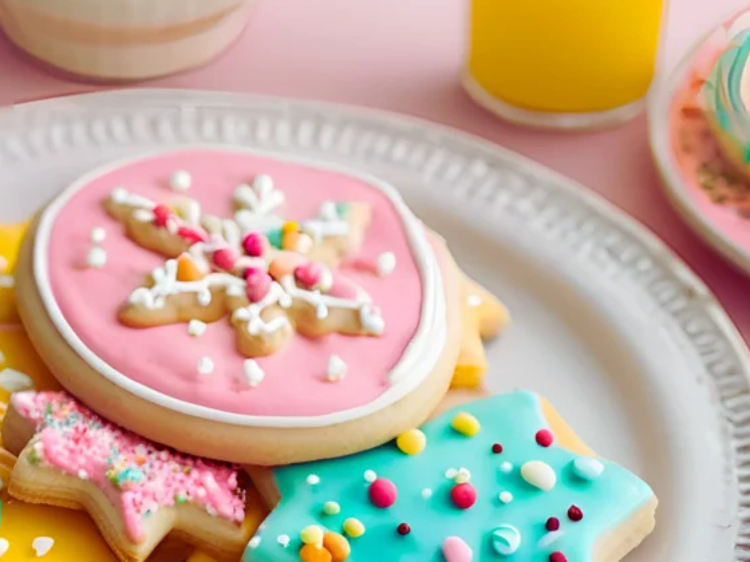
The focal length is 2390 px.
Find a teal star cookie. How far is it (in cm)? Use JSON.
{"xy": [457, 543], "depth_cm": 44.8}
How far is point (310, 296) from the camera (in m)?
0.48
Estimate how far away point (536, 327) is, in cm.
52.0
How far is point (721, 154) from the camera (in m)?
0.53
